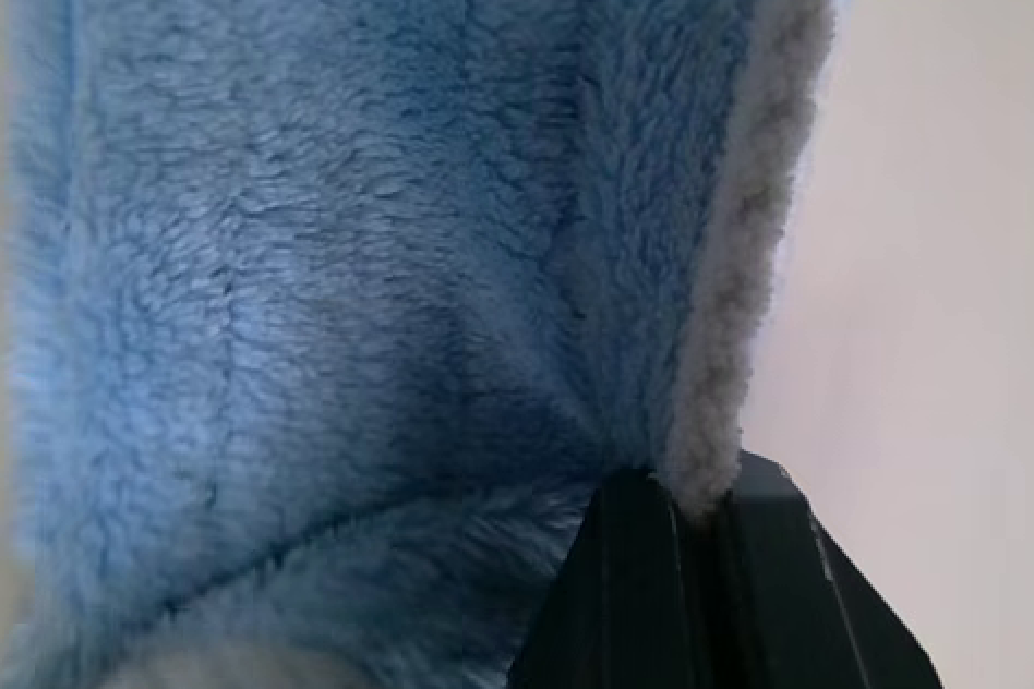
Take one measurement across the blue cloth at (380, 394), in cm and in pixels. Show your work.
True span ≈ 6.9 cm
Edges: (10, 383), (740, 406)
Apparent span = √((740 − 10)² + (406 − 383)²) = 730 px
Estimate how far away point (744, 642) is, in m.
0.064
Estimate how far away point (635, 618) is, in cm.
6.6
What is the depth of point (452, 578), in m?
0.096
